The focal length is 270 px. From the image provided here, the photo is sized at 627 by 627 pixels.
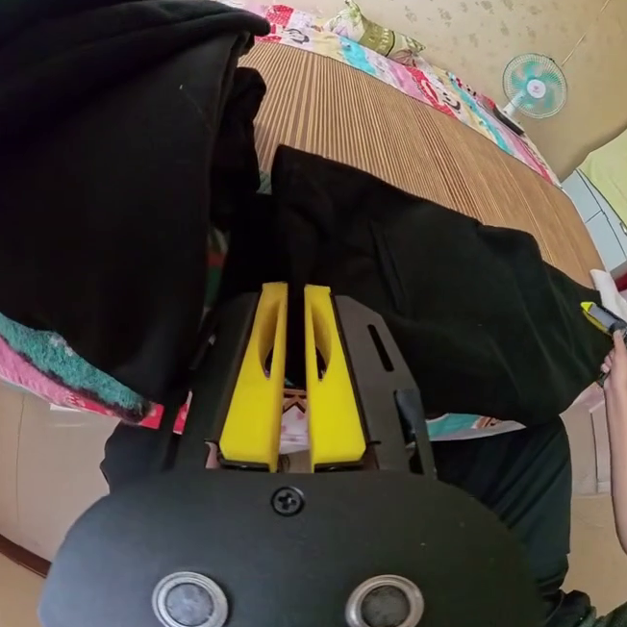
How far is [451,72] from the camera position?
3.595 feet

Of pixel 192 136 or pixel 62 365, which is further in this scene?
pixel 62 365

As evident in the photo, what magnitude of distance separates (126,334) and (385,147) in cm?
55.5

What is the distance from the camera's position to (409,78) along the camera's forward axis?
2.696 feet

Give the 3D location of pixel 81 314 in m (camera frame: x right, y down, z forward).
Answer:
(-0.079, 0.002, 0.072)

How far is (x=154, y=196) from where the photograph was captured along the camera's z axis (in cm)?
7.2

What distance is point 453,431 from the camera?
32.0 cm

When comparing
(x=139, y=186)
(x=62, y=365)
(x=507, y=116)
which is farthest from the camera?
(x=507, y=116)

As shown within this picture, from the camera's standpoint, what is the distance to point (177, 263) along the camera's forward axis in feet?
0.257

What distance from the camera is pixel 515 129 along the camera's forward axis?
3.544 ft

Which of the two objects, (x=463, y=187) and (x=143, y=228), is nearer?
(x=143, y=228)

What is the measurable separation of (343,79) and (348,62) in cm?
19.9

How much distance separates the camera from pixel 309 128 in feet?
1.346

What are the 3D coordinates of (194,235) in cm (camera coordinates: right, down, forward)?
(-3.8, -2.4, 7.9)

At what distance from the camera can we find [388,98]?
0.609 meters

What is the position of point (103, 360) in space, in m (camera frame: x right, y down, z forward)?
(-0.079, 0.020, 0.084)

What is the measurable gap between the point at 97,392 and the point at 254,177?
9.33 inches

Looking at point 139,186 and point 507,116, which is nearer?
point 139,186

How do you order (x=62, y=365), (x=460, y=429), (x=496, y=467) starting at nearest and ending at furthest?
(x=62, y=365)
(x=460, y=429)
(x=496, y=467)

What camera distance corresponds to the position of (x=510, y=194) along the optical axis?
621mm

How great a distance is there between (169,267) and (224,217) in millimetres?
191

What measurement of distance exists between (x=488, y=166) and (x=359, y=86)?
448mm

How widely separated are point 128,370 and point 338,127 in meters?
0.532
